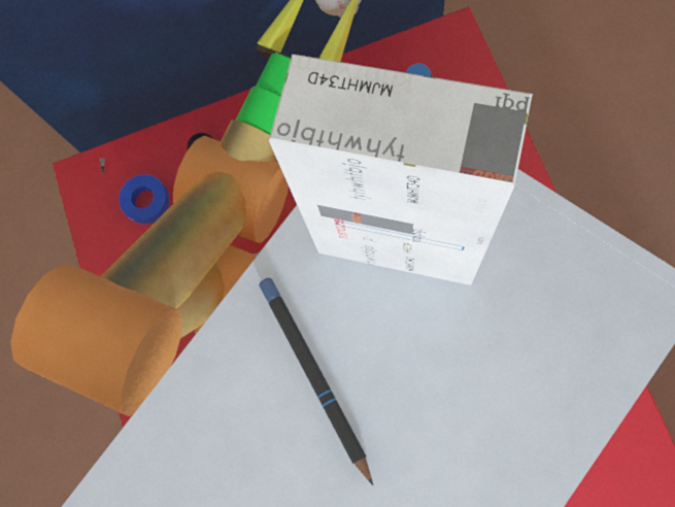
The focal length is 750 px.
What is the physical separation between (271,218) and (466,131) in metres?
0.593

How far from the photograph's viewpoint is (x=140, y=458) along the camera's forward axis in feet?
1.450

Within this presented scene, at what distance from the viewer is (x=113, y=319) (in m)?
0.573

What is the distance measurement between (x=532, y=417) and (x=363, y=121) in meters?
0.227

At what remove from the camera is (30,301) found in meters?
0.578

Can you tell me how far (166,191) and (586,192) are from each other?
41.41 inches

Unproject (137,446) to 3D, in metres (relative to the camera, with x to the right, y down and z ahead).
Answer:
(-0.120, 0.116, 0.444)

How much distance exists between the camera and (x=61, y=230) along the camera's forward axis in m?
1.789

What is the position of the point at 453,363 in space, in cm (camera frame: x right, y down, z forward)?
(6.8, 6.4, 44.1)

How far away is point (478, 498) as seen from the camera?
0.421 metres

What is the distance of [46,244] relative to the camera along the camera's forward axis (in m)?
1.783

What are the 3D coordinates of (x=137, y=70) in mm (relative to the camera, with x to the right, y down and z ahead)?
(-294, -269, 1090)

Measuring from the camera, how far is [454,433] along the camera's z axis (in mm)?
431

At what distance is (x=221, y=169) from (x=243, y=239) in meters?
0.205

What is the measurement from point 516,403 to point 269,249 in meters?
0.173

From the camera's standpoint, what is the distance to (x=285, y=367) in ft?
1.470

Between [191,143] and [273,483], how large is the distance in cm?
65.6

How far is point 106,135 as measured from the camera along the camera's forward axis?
123.0 cm
